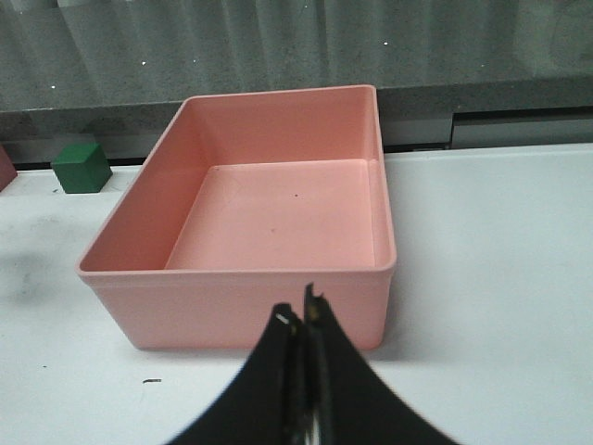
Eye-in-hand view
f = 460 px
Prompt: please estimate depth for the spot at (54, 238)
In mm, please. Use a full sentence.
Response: The spot at (54, 238) lies at roughly 550 mm from the camera.

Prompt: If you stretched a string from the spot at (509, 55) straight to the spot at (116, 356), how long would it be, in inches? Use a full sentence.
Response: The vector from the spot at (509, 55) to the spot at (116, 356) has a length of 23.2 in.

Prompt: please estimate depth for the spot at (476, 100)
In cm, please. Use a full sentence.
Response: The spot at (476, 100) is at a depth of 56.3 cm.

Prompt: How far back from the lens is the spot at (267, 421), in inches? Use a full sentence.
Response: The depth of the spot at (267, 421) is 2.6 in.

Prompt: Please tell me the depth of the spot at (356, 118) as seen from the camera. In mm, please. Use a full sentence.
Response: From the lens, the spot at (356, 118) is about 577 mm away.

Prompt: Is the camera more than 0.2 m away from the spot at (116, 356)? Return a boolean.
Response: True

